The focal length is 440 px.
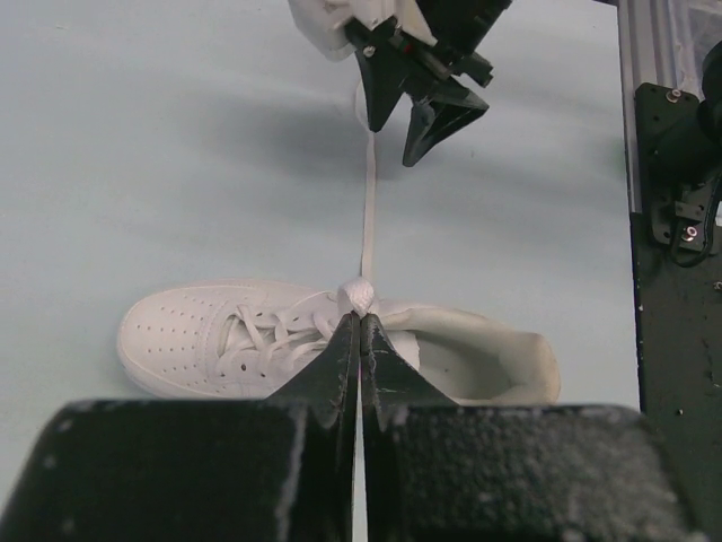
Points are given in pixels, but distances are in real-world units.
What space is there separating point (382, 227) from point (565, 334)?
0.601 ft

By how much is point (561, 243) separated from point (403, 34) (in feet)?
0.81

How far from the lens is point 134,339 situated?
0.28 meters

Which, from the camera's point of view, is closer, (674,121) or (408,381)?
(408,381)

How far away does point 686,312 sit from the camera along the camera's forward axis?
39.7 cm

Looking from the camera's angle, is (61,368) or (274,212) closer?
(61,368)

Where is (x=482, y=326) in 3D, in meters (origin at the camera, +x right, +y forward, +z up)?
(0.073, 0.275, -0.033)

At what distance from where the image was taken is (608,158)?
1.486ft

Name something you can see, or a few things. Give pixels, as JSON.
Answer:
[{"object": "lace strand", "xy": [368, 215]}]

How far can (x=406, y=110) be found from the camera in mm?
441

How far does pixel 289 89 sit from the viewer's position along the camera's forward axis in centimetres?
43.0

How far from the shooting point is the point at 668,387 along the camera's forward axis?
370 mm

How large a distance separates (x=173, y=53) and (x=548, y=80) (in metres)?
0.39

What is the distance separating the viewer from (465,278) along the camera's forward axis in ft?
1.26

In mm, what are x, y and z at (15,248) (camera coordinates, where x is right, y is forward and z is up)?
(-276, 344, 20)

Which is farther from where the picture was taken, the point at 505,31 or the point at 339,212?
the point at 505,31

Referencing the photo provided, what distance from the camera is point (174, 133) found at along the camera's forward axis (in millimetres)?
398

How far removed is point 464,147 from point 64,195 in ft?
1.18
